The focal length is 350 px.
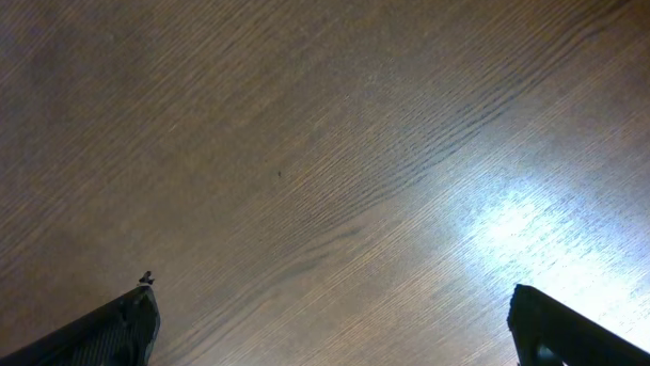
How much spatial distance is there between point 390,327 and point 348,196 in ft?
0.450

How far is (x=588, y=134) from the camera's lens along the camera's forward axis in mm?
299

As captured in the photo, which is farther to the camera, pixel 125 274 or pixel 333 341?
pixel 333 341

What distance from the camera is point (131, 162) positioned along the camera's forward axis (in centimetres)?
28.2

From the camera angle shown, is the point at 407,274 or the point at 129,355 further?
the point at 407,274

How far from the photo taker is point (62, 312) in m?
0.309

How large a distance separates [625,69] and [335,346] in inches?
13.93

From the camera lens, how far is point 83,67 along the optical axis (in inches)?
10.34

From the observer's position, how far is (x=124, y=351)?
82mm

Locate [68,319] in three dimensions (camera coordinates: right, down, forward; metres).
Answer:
(-0.231, 0.123, 0.311)

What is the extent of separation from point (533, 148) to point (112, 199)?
14.22 inches

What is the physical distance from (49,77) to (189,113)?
107mm

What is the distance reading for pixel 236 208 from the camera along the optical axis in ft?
0.972

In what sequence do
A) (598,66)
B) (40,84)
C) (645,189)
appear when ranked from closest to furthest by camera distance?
(40,84), (598,66), (645,189)

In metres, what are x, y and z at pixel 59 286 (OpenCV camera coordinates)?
(-0.234, 0.091, 0.303)

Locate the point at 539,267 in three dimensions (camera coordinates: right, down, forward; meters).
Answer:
(0.204, 0.080, 0.327)

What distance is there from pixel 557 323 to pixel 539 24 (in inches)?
11.14

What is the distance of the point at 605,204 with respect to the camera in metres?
0.315

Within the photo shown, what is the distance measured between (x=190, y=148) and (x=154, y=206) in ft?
0.195

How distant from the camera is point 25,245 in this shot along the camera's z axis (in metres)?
0.293

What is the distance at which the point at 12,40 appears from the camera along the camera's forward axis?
25.5 centimetres

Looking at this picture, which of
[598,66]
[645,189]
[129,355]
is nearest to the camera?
[129,355]
